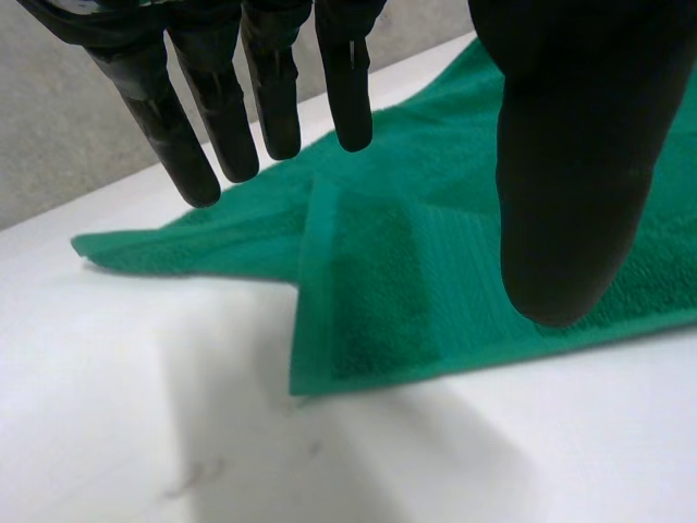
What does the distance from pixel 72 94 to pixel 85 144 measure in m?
0.065

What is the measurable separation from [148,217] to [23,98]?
0.834ft

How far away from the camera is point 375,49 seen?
74.1 centimetres

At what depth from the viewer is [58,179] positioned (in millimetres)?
590

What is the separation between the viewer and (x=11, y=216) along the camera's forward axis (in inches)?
22.80

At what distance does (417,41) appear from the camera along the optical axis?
0.775 m

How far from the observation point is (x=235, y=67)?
0.646 m

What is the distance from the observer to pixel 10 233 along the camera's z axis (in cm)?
55.8

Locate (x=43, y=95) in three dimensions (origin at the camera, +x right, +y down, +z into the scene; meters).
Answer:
(-0.396, -0.219, 0.547)

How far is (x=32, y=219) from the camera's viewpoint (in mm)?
581

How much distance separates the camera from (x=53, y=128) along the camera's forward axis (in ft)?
1.853

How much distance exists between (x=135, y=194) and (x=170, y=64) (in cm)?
20.0

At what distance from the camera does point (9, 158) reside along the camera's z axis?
556 mm

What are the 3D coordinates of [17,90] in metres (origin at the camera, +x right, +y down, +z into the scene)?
(-0.418, -0.220, 0.534)

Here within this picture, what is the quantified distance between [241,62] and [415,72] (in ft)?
0.898

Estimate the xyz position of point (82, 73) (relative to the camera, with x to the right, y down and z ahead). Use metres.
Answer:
(-0.352, -0.253, 0.558)
